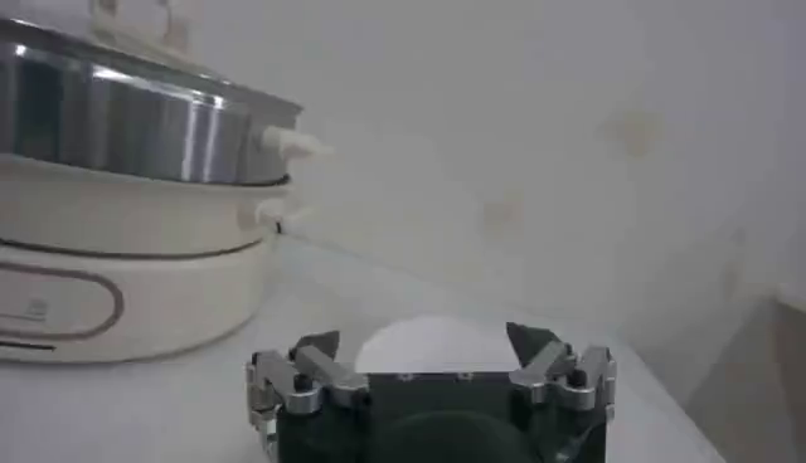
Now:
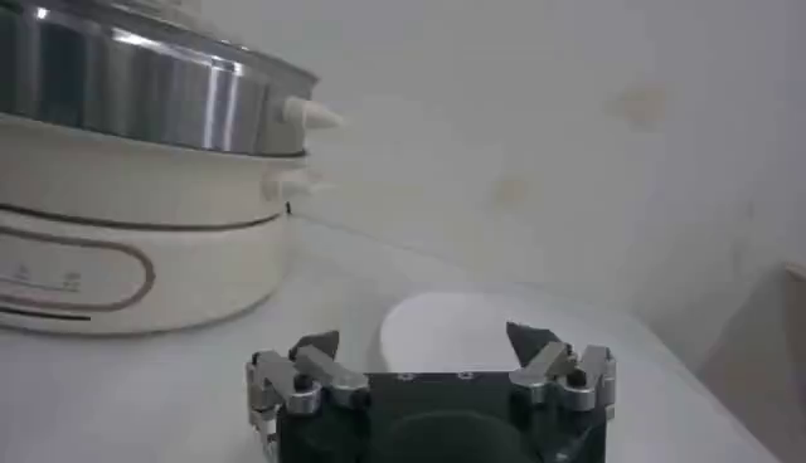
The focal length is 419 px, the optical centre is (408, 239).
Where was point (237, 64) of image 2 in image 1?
[218, 98]
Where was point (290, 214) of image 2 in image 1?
[278, 233]
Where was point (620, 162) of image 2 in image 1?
[608, 191]
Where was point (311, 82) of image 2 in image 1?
[295, 112]
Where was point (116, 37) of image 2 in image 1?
[96, 73]
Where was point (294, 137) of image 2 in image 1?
[274, 166]
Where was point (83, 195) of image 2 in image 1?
[57, 225]
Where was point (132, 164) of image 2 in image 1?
[108, 195]
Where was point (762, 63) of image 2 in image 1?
[748, 99]
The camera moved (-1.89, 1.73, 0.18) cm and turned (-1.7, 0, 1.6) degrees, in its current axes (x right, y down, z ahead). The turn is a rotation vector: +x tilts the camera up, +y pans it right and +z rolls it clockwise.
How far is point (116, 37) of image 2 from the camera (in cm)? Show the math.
Match in image 1: (96, 73)
Lens distortion: small
Without the rotation = (96, 73) rotated by (1.7, 0, -1.6) degrees = (88, 67)
Shift in y = 67 − 37 = 30 px
Pixels from centre = 67 − 239 = -172 px
Depth = (focal length × move down − pixels from centre × move ahead) / shift = (419 × 1.73 − (-172) × 0.18) / 30 = (724.87 − (-30.96)) / 30 = 755.83 / 30 = 25.2 cm
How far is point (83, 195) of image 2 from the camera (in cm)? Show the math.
Match in image 1: (57, 225)
Lens distortion: small
Without the rotation = (57, 225) rotated by (1.7, 0, -1.6) degrees = (56, 222)
Shift in x = 56 − 83 = -27 px
Pixels from centre = 56 − 408 = -352 px
Depth = (focal length × move right − pixels from centre × move ahead) / shift = (419 × (-1.89) − (-352) × 0.18) / (-27) = (-791.91 − (-63.36)) / (-27) = -728.55 / (-27) = 27.0 cm
